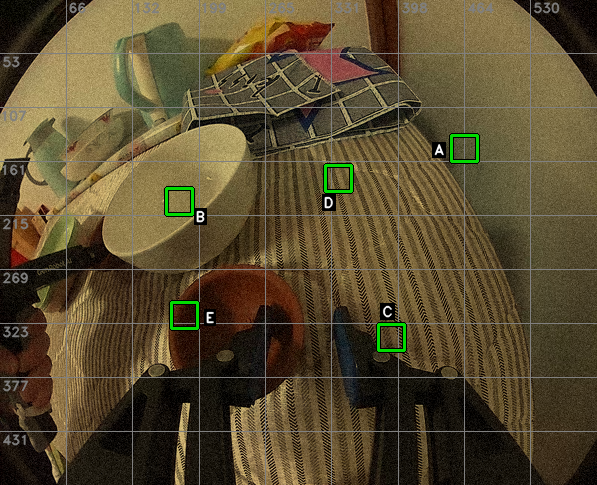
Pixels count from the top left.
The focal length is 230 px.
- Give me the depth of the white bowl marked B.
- By my estimate, the white bowl marked B is 168 mm from the camera.
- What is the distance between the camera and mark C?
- The z-distance from the camera to mark C is 114 mm.
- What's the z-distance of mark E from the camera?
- The distance between the lens and mark E is 111 mm.
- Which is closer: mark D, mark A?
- In the comparison between mark D and mark A, the closer to the camera is mark D.
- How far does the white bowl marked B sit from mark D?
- The real-world distance between mark D and the white bowl marked B is approximately 134 mm.
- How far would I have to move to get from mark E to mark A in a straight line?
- As the crow flies, mark E to mark A is 408 mm.
